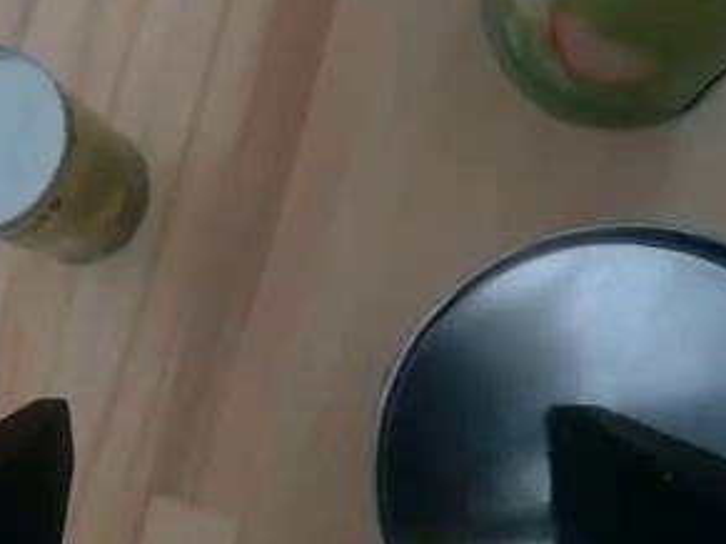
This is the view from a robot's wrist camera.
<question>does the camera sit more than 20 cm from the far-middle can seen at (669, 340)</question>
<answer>No.</answer>
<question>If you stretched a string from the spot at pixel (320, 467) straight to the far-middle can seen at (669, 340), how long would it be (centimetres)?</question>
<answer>25.5 cm.</answer>
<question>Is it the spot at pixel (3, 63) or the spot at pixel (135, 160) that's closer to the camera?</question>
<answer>The spot at pixel (3, 63).</answer>
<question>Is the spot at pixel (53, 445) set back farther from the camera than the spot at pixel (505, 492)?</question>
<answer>No.</answer>
